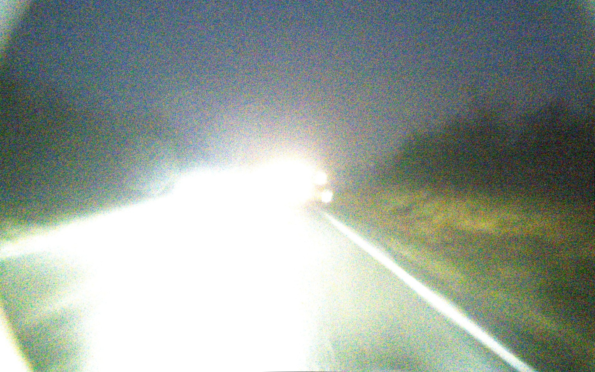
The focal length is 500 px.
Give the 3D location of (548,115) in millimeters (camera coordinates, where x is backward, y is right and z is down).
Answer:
(-17649, 8666, -2262)

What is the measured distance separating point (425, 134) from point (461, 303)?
78.6 feet

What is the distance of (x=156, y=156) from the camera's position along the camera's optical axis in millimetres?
39650

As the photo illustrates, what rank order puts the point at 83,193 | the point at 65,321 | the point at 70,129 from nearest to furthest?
the point at 65,321
the point at 83,193
the point at 70,129

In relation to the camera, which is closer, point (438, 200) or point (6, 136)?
point (6, 136)

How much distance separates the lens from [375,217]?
28126mm

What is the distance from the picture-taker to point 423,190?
28279mm

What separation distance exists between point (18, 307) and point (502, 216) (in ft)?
44.5

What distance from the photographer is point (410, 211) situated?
24.5 m

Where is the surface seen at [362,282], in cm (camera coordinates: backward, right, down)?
(-803, 96, 153)

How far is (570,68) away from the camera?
1815 cm

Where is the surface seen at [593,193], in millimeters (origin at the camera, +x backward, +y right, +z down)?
(-12637, 7360, 249)

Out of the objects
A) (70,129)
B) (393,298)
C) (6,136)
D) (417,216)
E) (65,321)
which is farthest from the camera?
(70,129)

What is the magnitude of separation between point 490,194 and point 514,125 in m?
2.69

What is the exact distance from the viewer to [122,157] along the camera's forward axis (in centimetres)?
3323

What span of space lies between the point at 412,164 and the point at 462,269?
22861 mm

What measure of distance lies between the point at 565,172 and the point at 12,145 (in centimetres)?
2080

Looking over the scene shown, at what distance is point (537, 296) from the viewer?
7.73 m

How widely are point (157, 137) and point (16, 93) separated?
1922 centimetres

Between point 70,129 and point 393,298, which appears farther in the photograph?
point 70,129

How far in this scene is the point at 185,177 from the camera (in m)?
51.8

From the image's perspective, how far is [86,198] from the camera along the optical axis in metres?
24.8

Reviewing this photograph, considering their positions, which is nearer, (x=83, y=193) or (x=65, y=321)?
(x=65, y=321)
